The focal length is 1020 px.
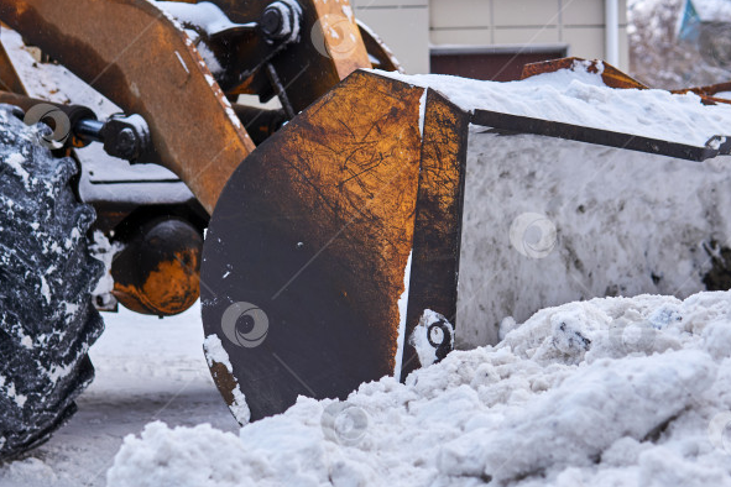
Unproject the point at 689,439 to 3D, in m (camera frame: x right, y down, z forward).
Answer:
(0.52, 0.32, 1.67)

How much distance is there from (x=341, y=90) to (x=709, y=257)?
5.16ft

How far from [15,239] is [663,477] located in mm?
1955

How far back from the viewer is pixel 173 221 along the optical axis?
3.81 meters

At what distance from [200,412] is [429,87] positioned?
2136mm

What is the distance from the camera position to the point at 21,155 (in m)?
2.94

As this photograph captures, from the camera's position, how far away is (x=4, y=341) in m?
2.78

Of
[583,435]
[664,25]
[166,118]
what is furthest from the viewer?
[664,25]

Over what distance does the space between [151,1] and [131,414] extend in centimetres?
173

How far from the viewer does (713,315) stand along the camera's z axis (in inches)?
88.1

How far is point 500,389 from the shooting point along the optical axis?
7.25 ft

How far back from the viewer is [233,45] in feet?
11.6

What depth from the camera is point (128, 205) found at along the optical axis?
3760 millimetres

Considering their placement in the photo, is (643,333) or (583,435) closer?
(583,435)

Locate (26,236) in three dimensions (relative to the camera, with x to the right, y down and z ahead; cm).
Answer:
(-95, -2, 281)

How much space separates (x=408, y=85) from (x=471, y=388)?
2.49 ft

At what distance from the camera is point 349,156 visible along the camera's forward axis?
258 centimetres

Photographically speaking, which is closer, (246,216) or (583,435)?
(583,435)

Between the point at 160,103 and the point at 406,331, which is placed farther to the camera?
the point at 160,103

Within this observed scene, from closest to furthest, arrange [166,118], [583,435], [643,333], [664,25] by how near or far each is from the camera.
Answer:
1. [583,435]
2. [643,333]
3. [166,118]
4. [664,25]

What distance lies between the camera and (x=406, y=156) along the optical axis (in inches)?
97.9

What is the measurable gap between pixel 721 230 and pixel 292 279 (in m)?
1.64

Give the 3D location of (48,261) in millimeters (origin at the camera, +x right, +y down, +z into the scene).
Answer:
(-892, 50, 2822)
